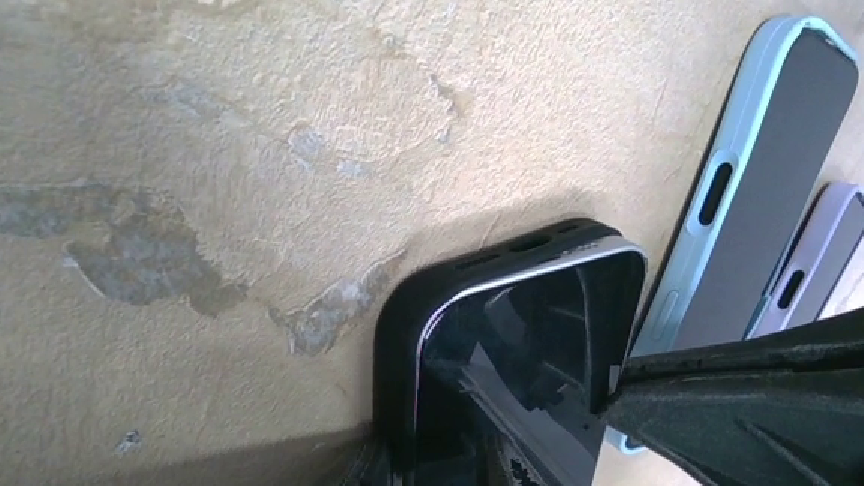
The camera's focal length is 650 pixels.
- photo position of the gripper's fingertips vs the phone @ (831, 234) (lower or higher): Lower
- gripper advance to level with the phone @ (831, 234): 15 centimeters
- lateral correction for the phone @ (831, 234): Right 17 centimeters
